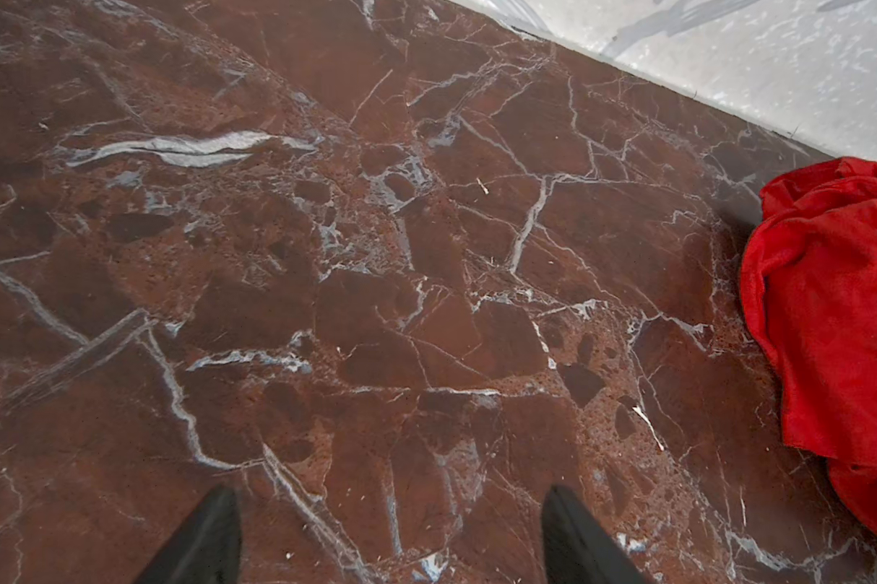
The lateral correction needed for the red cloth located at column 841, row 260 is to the right.
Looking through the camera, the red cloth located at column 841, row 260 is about 31.0 cm away.
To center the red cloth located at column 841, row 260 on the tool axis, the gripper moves 28.7 cm right and 6.3 cm down.
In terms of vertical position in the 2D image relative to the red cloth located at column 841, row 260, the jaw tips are further down.
